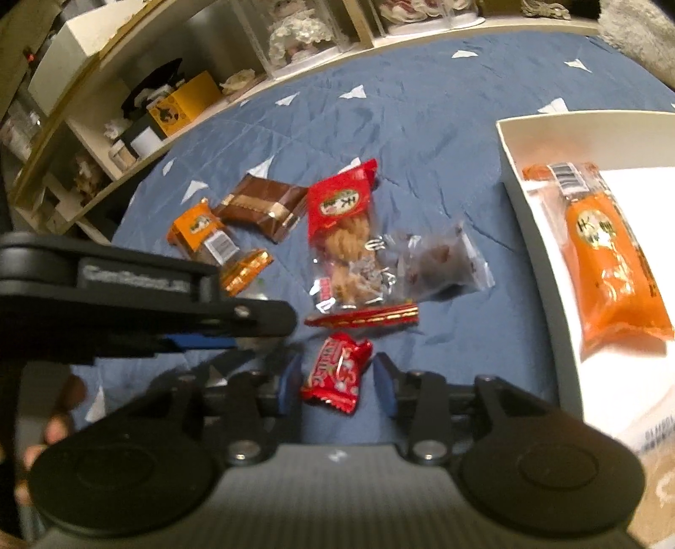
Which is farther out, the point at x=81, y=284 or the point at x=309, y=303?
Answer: point at x=309, y=303
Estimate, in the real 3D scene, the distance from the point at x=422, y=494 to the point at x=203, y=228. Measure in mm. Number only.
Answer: 252
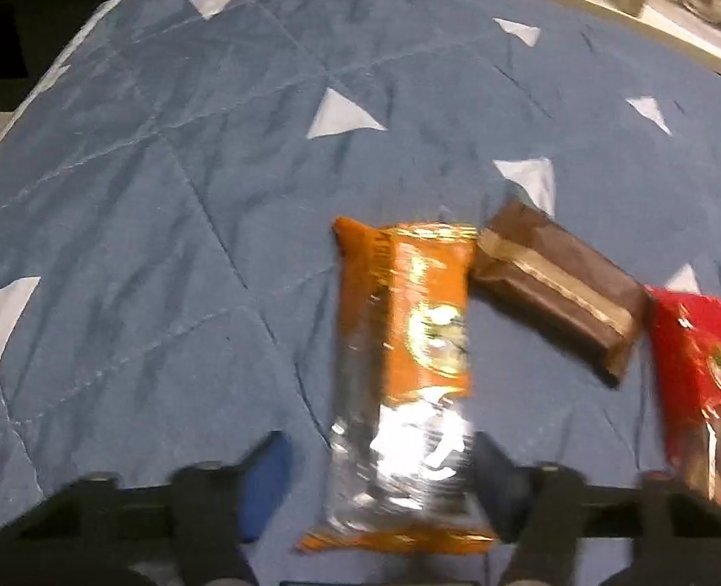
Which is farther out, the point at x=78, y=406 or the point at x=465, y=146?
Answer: point at x=465, y=146
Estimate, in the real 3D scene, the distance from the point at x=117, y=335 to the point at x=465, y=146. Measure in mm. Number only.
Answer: 188
